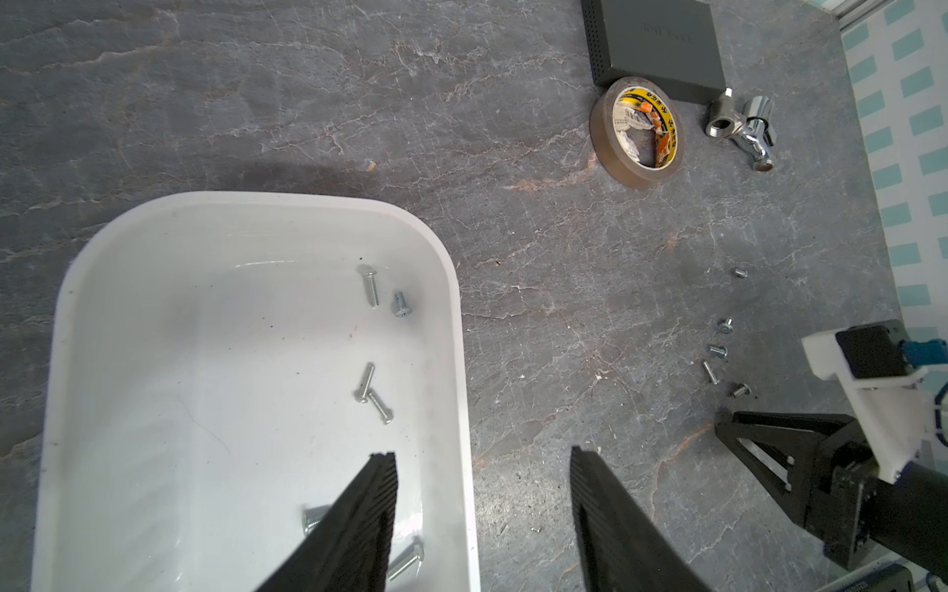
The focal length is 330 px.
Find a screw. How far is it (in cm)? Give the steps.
Position in the image: (370, 393)
Endpoints: (369, 389), (390, 421)
Size in pixels = √((390 − 369)² + (421 − 389)²) = 38 px
Physical size ≈ 2.4 cm
Distance from the camera = focal length × physical size ÷ size in pixels = 330 × 2.4 ÷ 38 = 20.8 cm
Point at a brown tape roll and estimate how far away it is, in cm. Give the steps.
Position in the image: (633, 93)
Endpoints: (612, 84), (660, 180)
Size in pixels = √((660 − 612)² + (180 − 84)²) = 107 px
Physical size ≈ 9.6 cm
Distance from the camera = focal length × physical size ÷ size in pixels = 330 × 9.6 ÷ 107 = 29.6 cm
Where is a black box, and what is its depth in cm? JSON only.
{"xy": [653, 40], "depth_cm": 32.8}
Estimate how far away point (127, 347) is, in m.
0.154
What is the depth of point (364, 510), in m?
0.073
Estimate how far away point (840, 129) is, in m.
0.479
